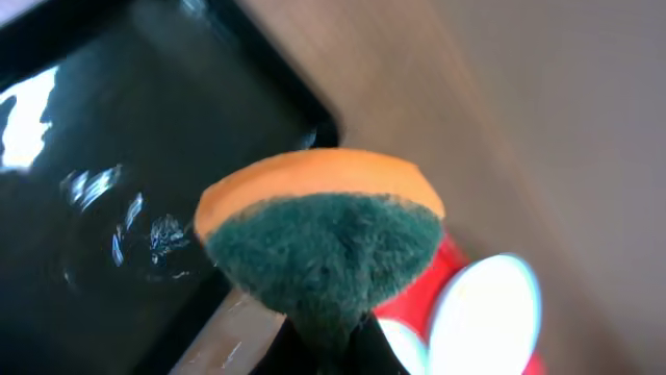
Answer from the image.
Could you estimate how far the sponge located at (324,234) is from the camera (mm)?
71 millimeters.
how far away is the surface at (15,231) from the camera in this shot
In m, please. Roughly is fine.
0.20 meters.
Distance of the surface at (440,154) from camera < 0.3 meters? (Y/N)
N.
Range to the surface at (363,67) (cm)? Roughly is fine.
35 centimeters.
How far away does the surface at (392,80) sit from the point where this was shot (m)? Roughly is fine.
0.37 meters.
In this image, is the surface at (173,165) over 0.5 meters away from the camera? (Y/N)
N.
